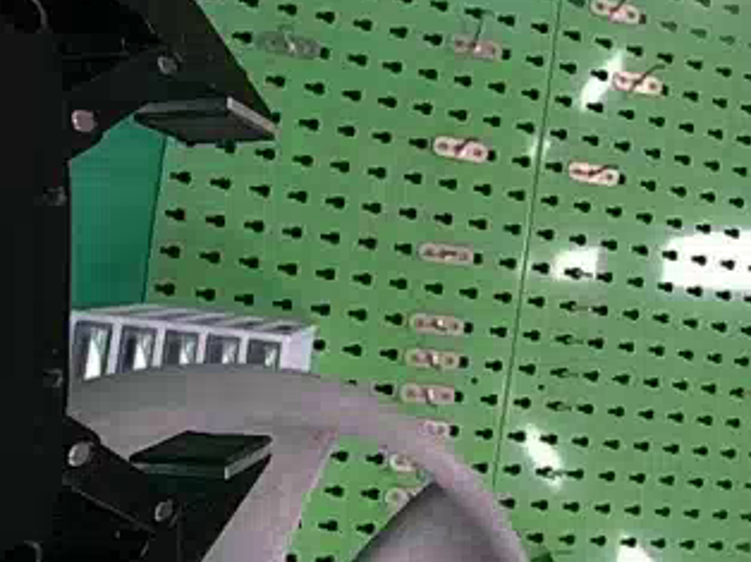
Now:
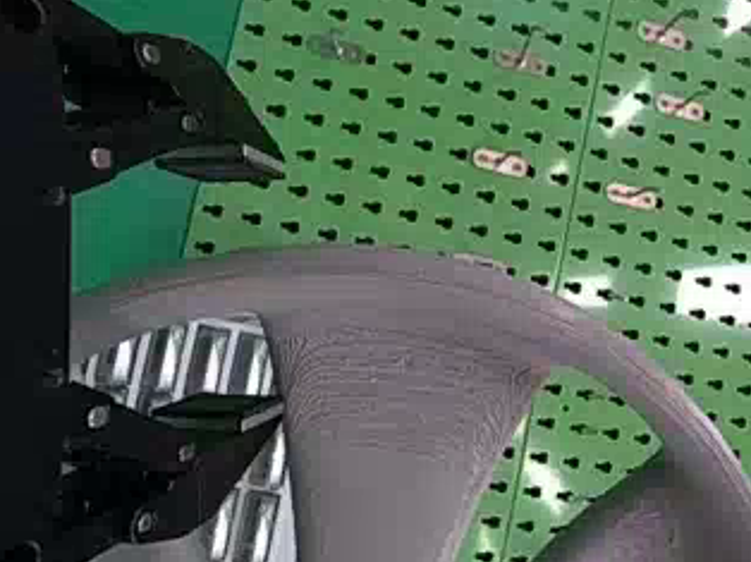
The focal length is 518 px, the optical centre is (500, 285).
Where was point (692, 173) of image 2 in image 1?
[653, 148]
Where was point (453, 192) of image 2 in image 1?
[415, 182]
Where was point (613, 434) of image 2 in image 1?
[588, 409]
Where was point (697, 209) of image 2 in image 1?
[659, 183]
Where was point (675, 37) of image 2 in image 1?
[629, 11]
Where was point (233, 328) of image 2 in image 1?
[200, 332]
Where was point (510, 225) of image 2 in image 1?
[474, 212]
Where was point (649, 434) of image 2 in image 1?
[623, 406]
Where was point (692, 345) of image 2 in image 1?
[661, 317]
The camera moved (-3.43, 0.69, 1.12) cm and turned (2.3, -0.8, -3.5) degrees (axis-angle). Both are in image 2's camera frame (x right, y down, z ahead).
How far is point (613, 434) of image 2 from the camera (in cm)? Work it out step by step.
Match in image 1: (588, 409)
Lens distortion: small
Without the rotation = (588, 409) rotated by (-2.3, 0.8, 3.5) degrees = (588, 437)
Parallax in x = 588 − 613 = -25 px
Pixels from centre = 588 − 500 = 88 px
Depth = (focal length × move right − pixels from centre × move ahead) ÷ parallax = (518 × (-3.43) − 88 × 1.12) ÷ (-25) = (-1776.74 − 98.56) ÷ (-25) = -1875.3 ÷ (-25) = 75.0 cm
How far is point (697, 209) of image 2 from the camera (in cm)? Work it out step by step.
Match in image 1: (659, 183)
Lens distortion: small
Without the rotation = (659, 183) rotated by (-2.3, 0.8, 3.5) degrees = (671, 214)
Parallax in x = 671 − 697 = -26 px
Pixels from centre = 671 − 500 = 171 px
Depth = (focal length × move right − pixels from centre × move ahead) ÷ parallax = (518 × (-3.43) − 171 × 1.12) ÷ (-26) = (-1776.74 − 191.52) ÷ (-26) = -1968.26 ÷ (-26) = 75.7 cm
